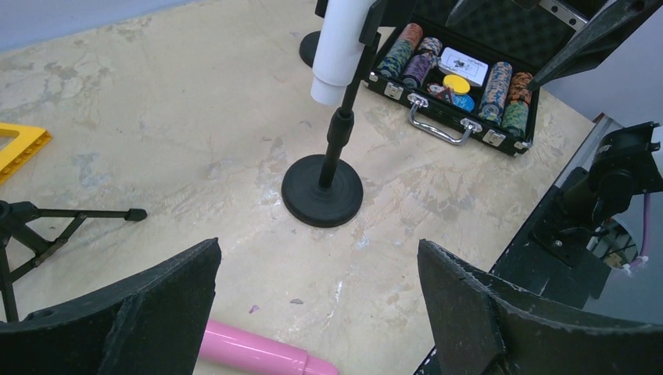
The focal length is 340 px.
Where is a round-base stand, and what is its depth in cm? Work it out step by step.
Location: (325, 207)
Endpoints: (283, 179), (361, 203)
Apparent size = √((361 - 283)² + (203 - 179)²) = 82 px
Real size ≈ 10.9 cm
Distance = focal length · real size / apparent size = 340 · 10.9 / 82 = 45.2 cm
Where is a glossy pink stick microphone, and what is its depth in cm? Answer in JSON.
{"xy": [233, 348], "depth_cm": 31.1}
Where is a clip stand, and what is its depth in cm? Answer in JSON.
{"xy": [21, 212], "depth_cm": 28.6}
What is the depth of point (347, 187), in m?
0.455
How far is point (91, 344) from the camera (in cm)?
6.8
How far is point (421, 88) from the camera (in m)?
0.586
